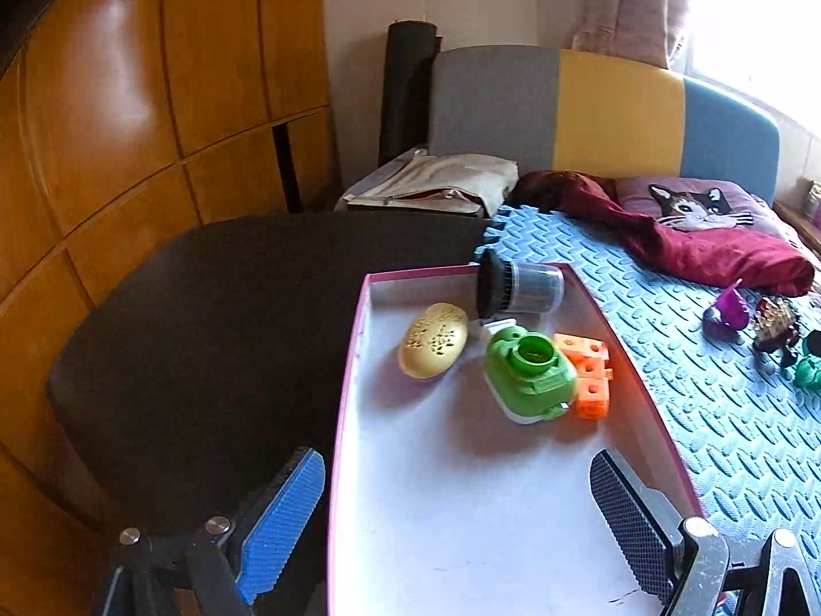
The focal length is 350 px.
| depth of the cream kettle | Not found. |
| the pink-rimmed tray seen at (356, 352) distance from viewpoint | 24.2 centimetres. |
